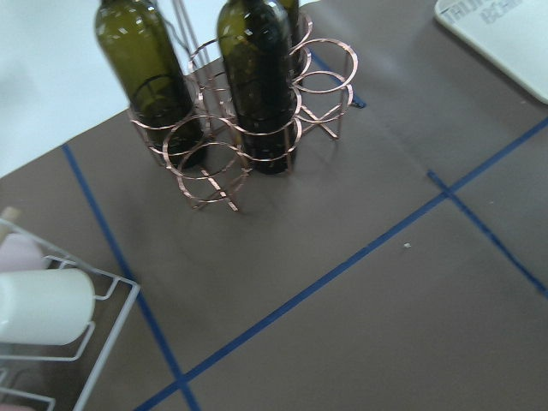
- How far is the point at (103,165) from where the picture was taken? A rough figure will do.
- The depth is 58 centimetres.
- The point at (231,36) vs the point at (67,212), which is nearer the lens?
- The point at (231,36) is the nearer one.
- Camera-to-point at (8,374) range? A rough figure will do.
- About 47 centimetres.
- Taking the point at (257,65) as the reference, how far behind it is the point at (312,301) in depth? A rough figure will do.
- The point at (312,301) is farther by 9 centimetres.
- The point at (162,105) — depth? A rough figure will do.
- About 46 centimetres.
